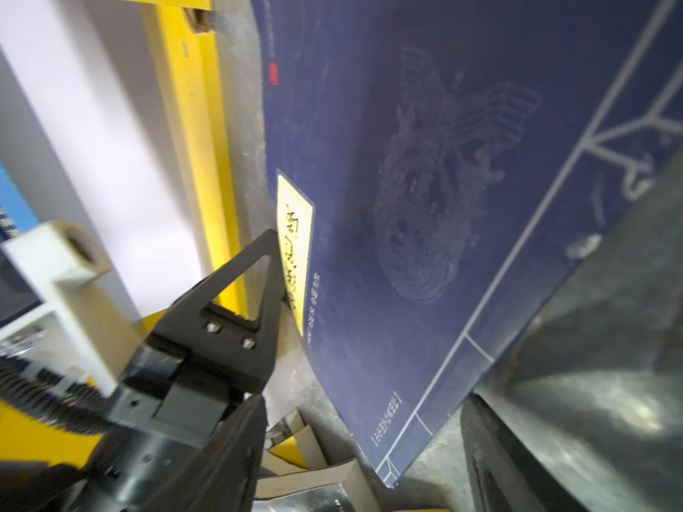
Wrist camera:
> Need depth of the spot at pixel (410, 117) from the camera.
~0.070 metres
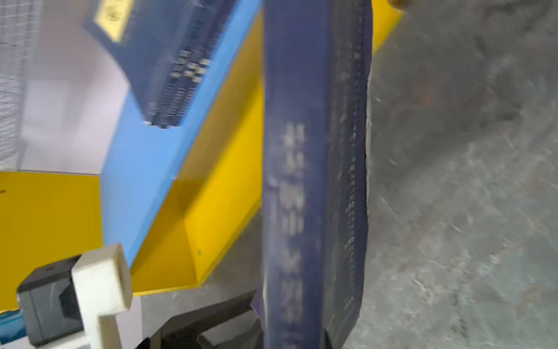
> Need depth of the spot at pixel (488, 117) from the camera.
~0.235 metres
